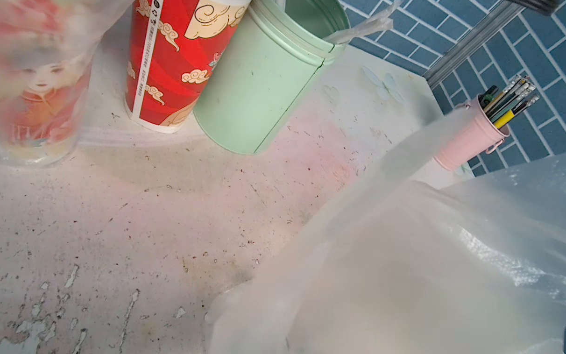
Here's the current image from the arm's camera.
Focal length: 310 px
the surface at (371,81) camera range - 643 mm.
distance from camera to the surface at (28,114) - 204 mm.
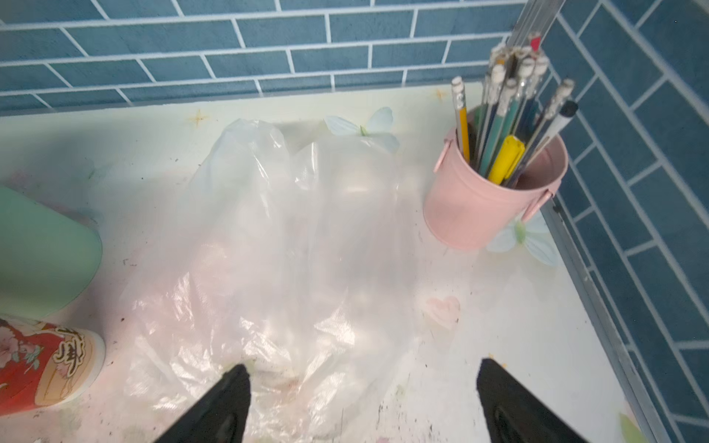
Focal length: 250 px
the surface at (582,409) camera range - 241 mm.
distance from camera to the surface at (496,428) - 82 mm.
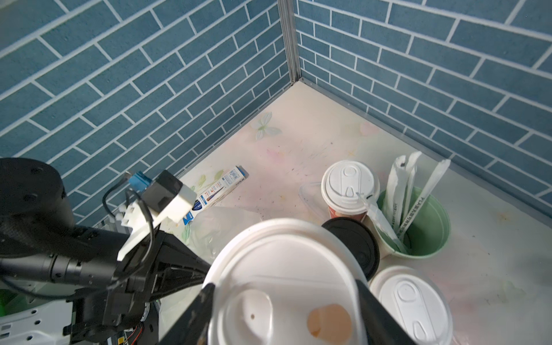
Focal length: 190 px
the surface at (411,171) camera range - 293 mm.
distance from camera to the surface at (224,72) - 583 mm.
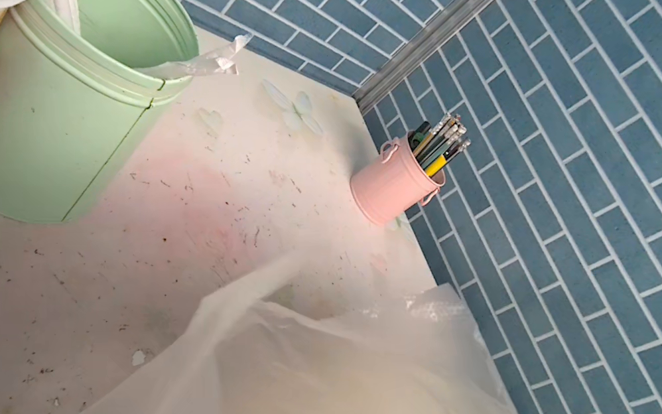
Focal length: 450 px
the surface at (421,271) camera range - 739 mm.
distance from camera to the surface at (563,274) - 691 mm.
